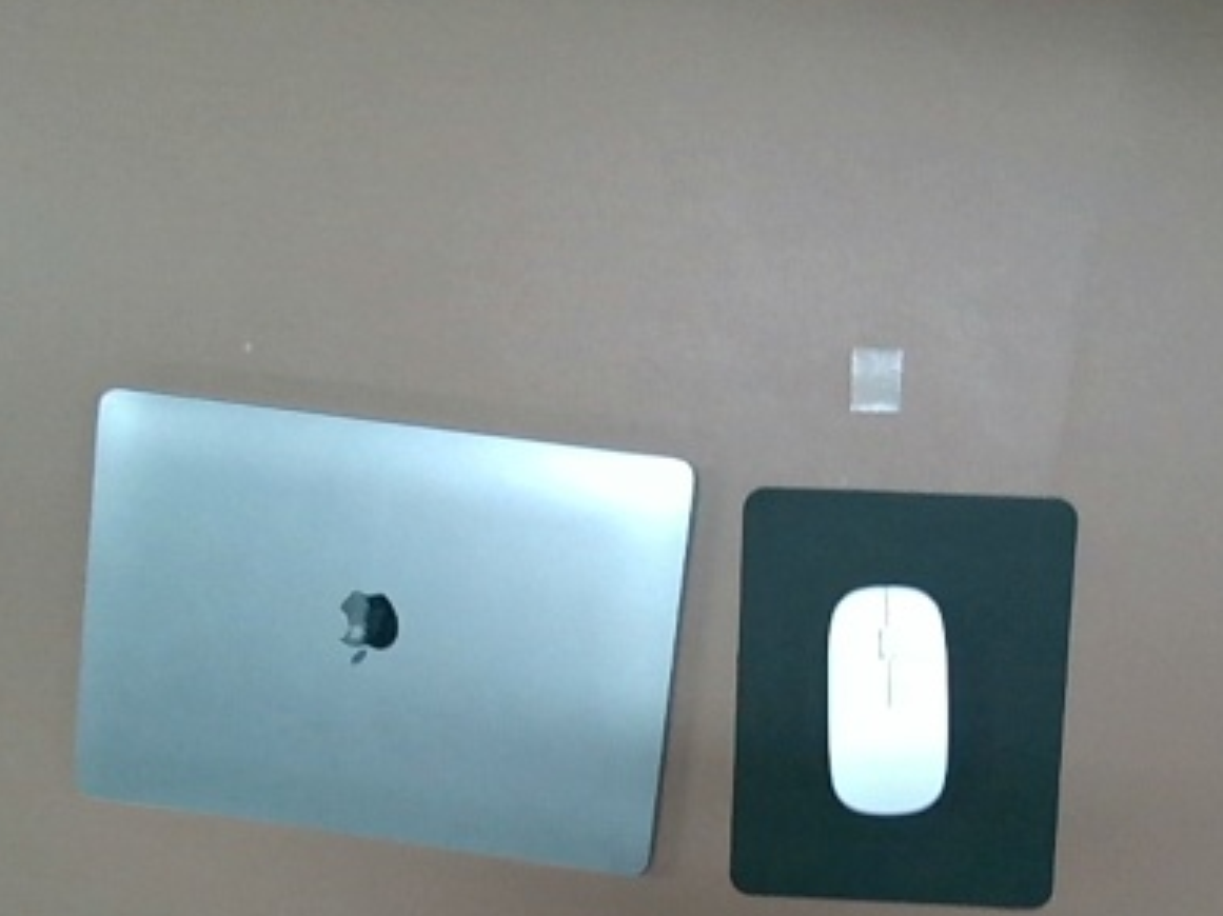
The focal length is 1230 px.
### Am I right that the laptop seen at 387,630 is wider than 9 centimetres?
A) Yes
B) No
A

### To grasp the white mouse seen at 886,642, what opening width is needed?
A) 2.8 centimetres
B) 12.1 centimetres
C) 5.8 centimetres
C

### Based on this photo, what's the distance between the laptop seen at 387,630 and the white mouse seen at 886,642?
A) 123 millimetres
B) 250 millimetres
B

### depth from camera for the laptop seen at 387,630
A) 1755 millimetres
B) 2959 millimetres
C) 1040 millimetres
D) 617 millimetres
D

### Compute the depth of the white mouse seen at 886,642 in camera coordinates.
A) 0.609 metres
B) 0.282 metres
A

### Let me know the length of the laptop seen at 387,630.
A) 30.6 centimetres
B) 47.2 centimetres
A

